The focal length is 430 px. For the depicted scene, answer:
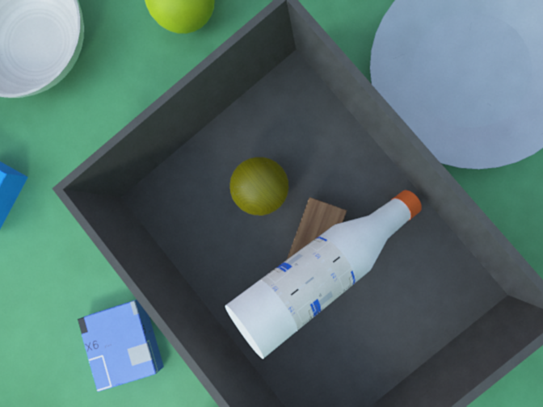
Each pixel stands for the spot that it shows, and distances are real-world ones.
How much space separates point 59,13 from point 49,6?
0.051 feet

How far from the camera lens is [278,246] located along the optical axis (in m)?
0.515

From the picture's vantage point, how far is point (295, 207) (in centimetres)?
51.5

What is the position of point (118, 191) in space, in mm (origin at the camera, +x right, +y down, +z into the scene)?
(-183, -14, 525)

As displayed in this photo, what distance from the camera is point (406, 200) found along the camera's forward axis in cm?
45.6

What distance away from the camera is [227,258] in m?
0.523

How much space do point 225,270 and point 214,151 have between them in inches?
5.75

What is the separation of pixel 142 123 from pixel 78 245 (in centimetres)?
21.6

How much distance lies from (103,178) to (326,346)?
0.315 m

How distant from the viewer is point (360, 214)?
1.652ft

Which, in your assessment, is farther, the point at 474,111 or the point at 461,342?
the point at 474,111

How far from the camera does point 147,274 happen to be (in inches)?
17.74

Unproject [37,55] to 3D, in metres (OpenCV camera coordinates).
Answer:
(-0.300, -0.191, 0.569)

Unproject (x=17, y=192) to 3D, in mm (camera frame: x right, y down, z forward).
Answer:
(-321, -14, 562)

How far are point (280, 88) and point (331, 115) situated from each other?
7.1 cm

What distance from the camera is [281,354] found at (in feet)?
1.667

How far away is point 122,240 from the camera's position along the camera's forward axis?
460 mm

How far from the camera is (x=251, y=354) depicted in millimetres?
513

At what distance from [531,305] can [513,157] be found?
0.535 ft
